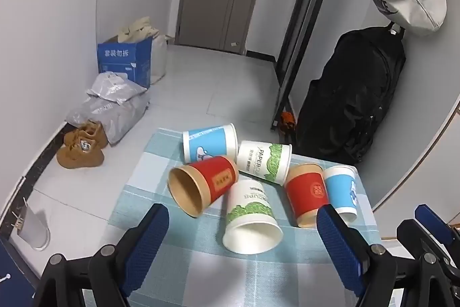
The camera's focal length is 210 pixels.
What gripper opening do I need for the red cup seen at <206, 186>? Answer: roughly 5.6 centimeters
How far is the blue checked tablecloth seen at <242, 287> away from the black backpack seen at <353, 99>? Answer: roughly 43.6 centimeters
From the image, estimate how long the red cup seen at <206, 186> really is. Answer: roughly 9.3 centimeters
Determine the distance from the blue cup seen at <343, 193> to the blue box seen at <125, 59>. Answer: roughly 116.2 centimeters
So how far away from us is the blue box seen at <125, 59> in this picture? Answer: roughly 91.5 centimeters
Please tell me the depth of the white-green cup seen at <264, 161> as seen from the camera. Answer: roughly 30.4 centimeters
